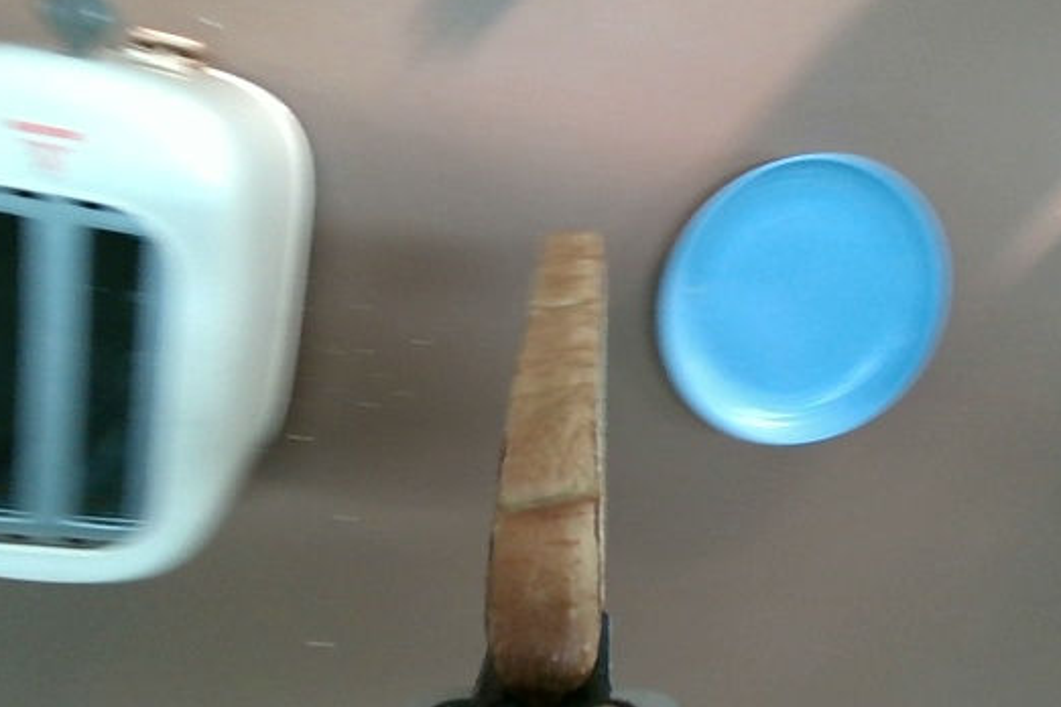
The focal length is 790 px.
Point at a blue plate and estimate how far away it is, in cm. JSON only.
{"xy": [809, 295], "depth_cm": 54.3}
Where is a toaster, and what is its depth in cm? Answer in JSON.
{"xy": [106, 309], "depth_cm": 32.2}
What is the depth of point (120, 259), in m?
0.316
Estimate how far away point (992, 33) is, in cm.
51.7
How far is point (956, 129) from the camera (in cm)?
53.3
